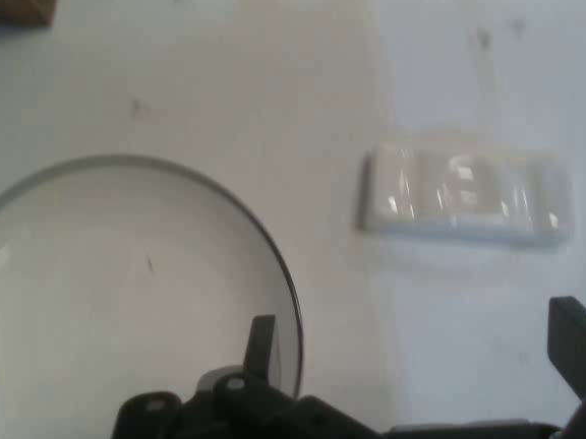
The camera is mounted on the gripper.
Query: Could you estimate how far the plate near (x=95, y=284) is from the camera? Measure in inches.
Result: 12.8in.
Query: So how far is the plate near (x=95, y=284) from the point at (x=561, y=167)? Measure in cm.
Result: 26.0cm.
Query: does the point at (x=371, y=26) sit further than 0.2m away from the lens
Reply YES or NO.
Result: YES.
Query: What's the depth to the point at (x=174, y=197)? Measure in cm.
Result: 32.3cm.
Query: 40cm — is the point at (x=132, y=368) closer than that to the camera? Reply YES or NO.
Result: YES.
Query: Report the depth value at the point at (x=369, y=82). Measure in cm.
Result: 35.6cm.
